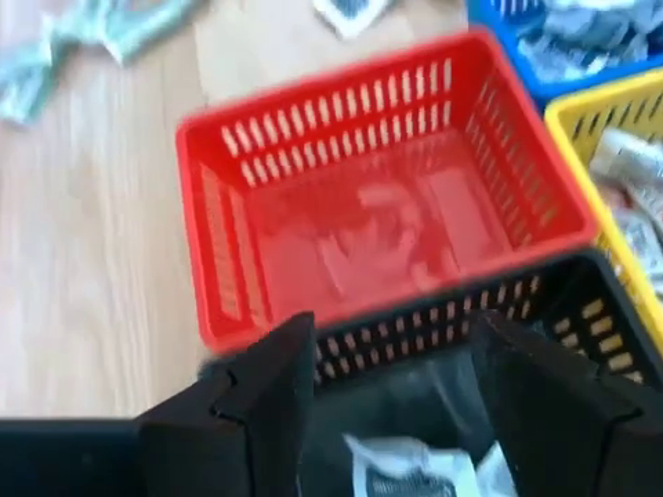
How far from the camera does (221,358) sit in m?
0.166

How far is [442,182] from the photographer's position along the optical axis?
236mm

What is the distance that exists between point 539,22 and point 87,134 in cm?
28.7

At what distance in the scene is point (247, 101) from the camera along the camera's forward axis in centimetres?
20.8

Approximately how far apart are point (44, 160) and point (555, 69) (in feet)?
1.014

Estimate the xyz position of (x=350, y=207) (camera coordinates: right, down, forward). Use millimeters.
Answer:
(10, -22, 240)

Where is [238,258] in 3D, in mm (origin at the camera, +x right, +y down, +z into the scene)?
(-43, 5, 212)

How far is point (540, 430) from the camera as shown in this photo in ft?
0.240

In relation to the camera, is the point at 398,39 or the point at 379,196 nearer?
the point at 379,196

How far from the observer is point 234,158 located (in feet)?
0.754

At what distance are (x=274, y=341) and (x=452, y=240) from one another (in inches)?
6.16

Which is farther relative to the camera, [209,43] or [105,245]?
[209,43]

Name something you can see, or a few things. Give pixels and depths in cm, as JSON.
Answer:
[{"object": "black tray", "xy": [597, 344], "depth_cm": 16.5}]

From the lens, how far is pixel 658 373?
14.0cm

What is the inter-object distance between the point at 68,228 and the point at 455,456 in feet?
0.802

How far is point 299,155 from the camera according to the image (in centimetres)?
23.9

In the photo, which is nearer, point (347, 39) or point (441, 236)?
point (441, 236)

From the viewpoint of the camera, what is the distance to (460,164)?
0.779ft
